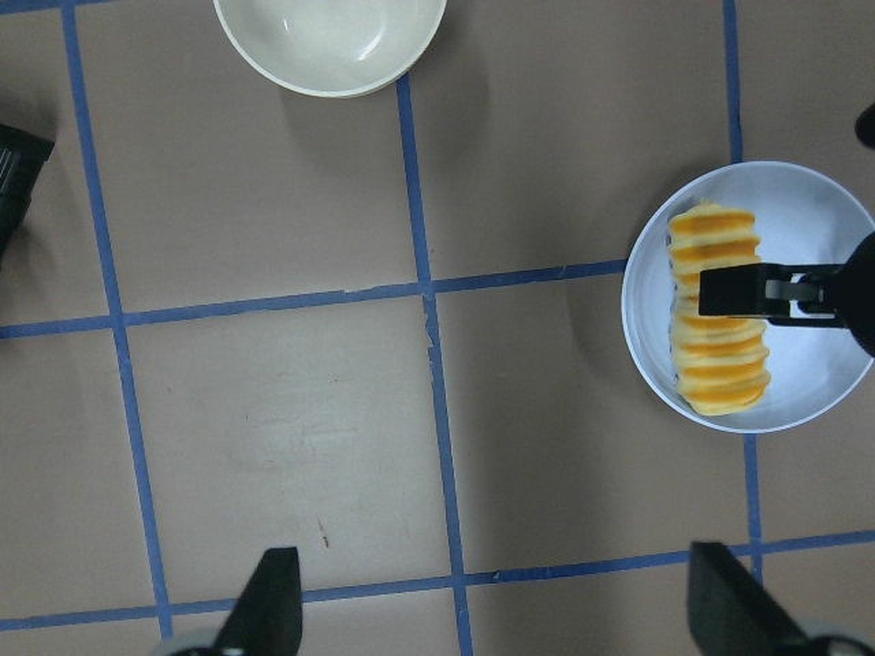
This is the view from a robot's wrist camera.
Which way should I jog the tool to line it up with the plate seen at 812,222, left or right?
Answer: right
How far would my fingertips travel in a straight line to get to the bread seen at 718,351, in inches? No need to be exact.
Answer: around 14 inches
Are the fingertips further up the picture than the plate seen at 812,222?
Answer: no
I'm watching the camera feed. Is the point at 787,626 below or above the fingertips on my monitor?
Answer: below
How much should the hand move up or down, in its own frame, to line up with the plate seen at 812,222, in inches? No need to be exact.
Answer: up 4 inches
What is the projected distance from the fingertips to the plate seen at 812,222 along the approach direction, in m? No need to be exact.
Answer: around 0.33 metres
